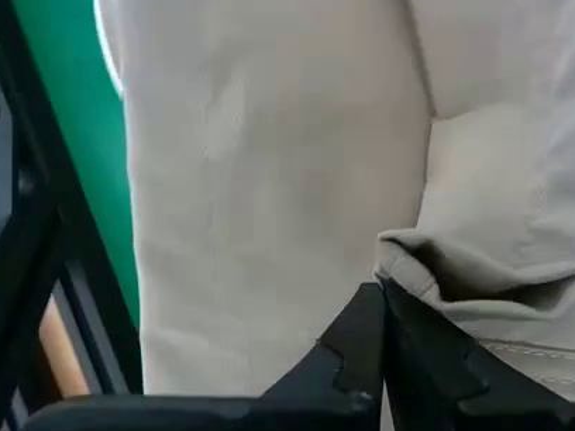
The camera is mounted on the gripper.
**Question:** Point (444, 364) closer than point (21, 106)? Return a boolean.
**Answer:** true

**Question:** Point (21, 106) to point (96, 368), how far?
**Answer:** about 12.0 centimeters

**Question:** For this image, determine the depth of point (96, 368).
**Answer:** about 21.3 centimeters

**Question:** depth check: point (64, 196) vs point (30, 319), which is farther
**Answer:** point (64, 196)

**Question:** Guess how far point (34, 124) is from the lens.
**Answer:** about 20.8 centimeters

